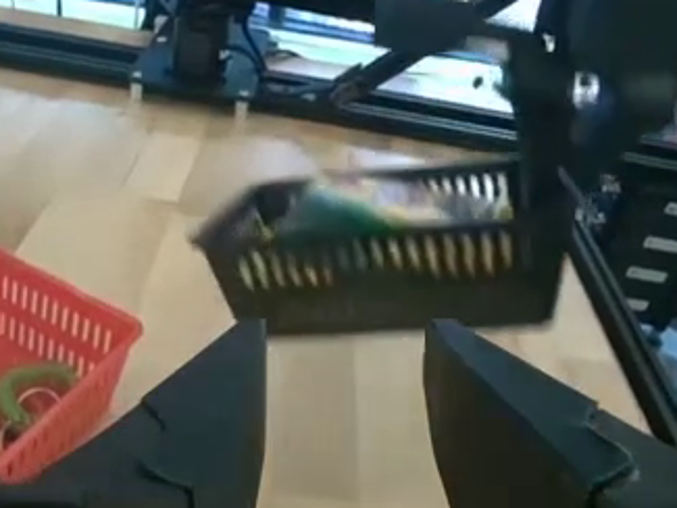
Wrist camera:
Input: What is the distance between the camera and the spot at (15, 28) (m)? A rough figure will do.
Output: roughly 0.71 m
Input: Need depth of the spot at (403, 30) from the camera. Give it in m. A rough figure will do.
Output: roughly 0.28 m
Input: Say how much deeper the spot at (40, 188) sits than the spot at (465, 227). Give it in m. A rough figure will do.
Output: roughly 0.24 m
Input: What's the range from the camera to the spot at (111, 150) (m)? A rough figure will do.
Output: roughly 0.57 m
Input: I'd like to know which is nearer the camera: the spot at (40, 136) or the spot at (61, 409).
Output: the spot at (61, 409)
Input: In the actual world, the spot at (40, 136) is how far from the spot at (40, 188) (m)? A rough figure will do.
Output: roughly 0.09 m
